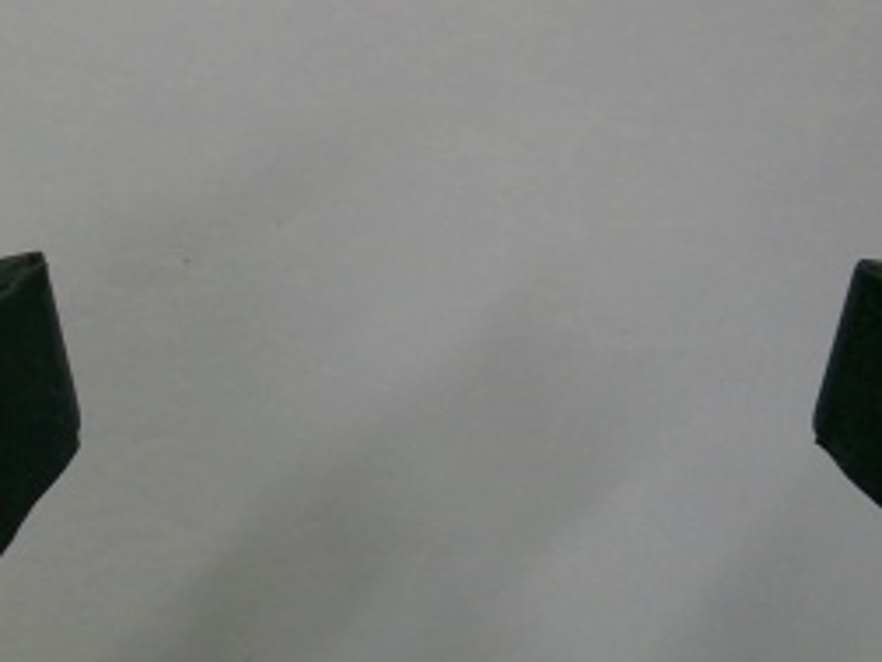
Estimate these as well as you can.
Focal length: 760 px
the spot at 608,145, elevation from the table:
0 millimeters
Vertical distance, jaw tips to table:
56 millimeters
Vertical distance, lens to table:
151 millimeters
